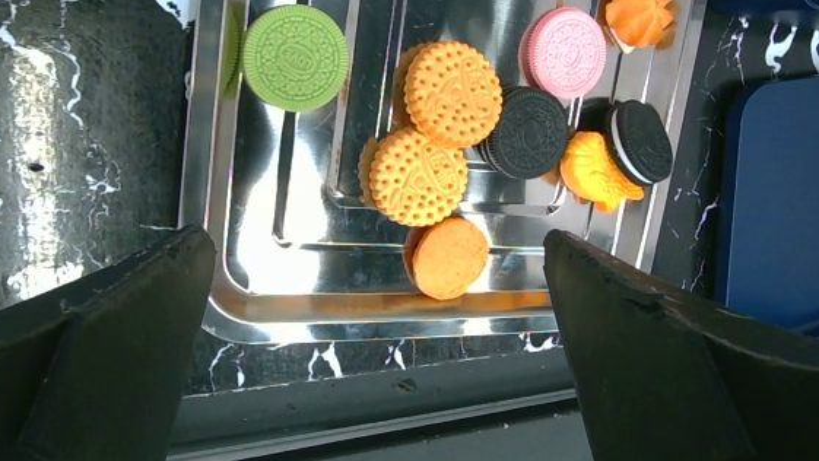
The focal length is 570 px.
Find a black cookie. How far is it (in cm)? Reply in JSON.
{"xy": [638, 139], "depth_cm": 28.9}
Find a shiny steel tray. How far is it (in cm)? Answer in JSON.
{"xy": [310, 263], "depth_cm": 26.5}
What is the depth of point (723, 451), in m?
0.072
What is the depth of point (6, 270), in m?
0.221
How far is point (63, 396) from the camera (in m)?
0.079
